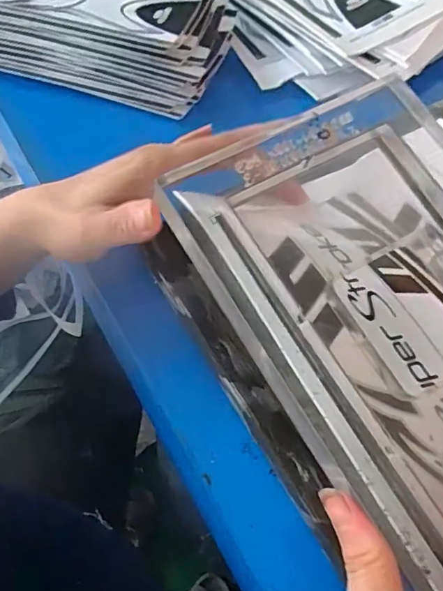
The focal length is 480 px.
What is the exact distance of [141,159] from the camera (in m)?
0.271

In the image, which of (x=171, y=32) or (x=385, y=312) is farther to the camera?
(x=171, y=32)

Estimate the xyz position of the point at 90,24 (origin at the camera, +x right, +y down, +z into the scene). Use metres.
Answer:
(-0.112, -0.223, 0.414)

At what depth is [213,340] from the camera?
0.931 feet

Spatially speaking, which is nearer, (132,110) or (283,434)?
(283,434)

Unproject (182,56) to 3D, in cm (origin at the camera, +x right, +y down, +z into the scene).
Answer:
(-3.4, -18.9, 40.6)

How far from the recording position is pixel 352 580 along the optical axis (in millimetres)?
186

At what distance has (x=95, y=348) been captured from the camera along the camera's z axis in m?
0.860

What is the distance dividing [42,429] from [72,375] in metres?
0.111

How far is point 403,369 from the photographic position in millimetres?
253

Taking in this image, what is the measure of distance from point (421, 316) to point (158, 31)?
30.0 cm

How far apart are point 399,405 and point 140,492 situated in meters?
1.141

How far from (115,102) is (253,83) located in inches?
4.74

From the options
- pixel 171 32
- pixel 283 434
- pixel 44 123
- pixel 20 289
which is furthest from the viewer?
pixel 20 289

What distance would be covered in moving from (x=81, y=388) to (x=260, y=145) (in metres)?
0.694

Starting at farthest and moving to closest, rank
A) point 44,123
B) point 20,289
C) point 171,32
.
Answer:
point 20,289, point 44,123, point 171,32

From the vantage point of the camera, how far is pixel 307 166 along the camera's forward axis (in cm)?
25.9

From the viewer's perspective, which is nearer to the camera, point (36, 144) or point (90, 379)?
point (36, 144)

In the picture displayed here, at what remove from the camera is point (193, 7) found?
1.405ft

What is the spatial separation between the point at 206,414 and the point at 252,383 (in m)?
0.034

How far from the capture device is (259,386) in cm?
27.1

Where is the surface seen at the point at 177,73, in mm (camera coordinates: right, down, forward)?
(-38, -177, 409)

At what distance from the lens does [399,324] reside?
26.5 centimetres
